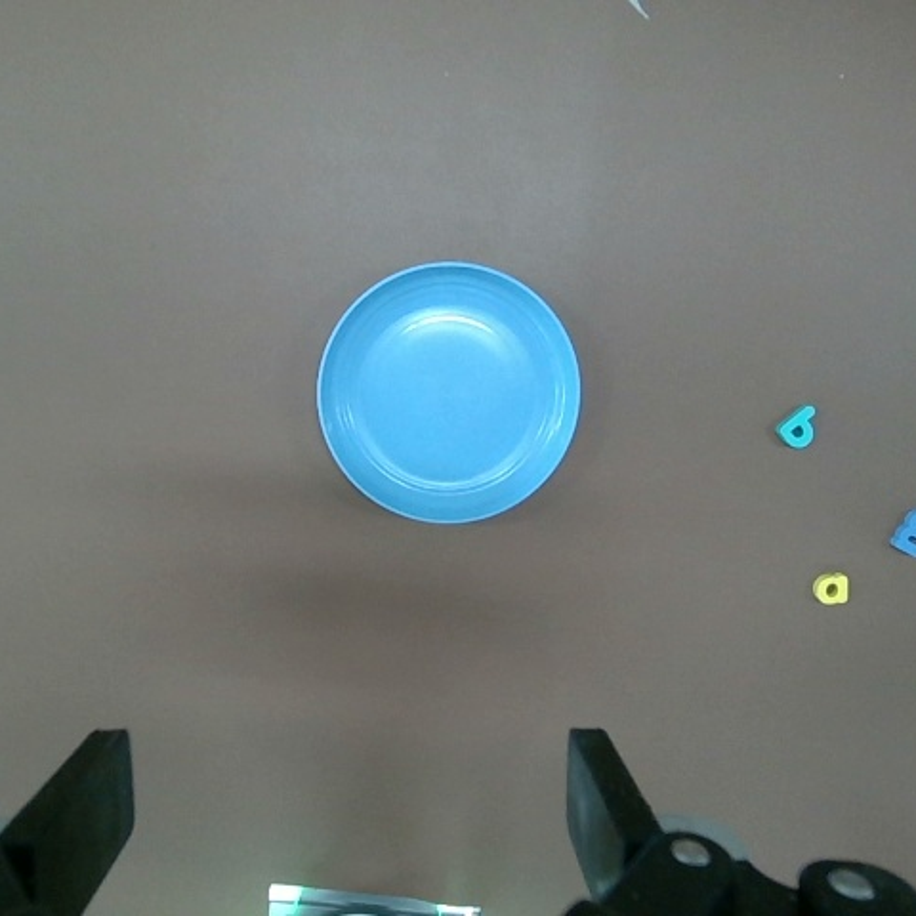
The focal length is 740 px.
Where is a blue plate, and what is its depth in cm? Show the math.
Position in the image: (451, 373)
Endpoints: (317, 392), (579, 392)
Size in pixels = 579 − 317 = 262 px
True size ≈ 19.6 cm
Distance = focal length × true size / size in pixels = 740 × 19.6 / 262 = 55.4 cm
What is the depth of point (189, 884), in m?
0.664
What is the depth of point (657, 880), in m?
0.099
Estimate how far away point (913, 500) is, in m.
0.593
